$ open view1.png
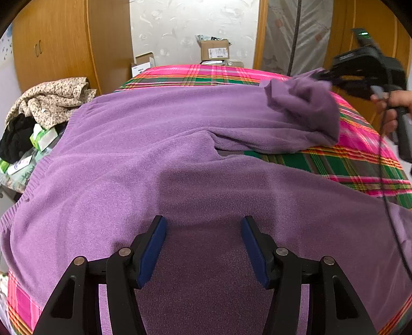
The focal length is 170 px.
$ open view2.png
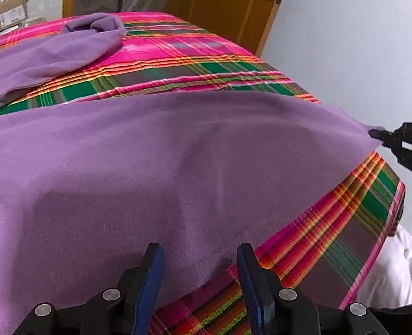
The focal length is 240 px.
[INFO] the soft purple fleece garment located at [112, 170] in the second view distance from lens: 0.150 m.
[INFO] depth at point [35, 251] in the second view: 0.101 m.
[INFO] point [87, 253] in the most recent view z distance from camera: 0.111 m.
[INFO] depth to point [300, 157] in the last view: 0.214 m.
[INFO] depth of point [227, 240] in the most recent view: 0.141 m.
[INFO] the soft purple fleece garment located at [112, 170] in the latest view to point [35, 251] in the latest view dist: 0.073 m.
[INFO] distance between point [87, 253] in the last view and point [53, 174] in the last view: 0.060 m.
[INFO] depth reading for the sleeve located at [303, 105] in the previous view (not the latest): 0.210 m.
